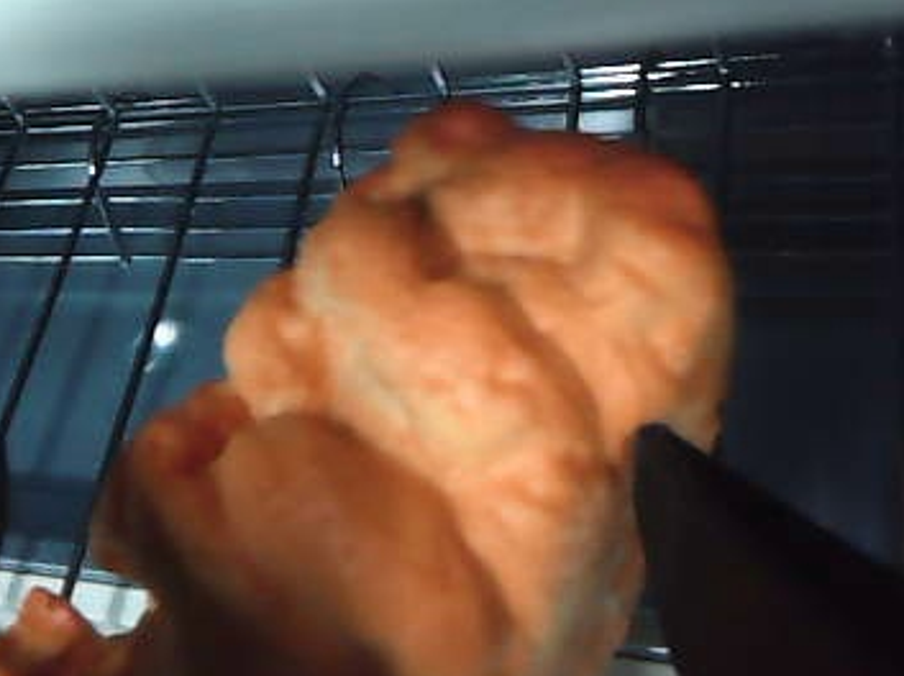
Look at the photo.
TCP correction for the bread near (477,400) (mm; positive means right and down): 14, -14
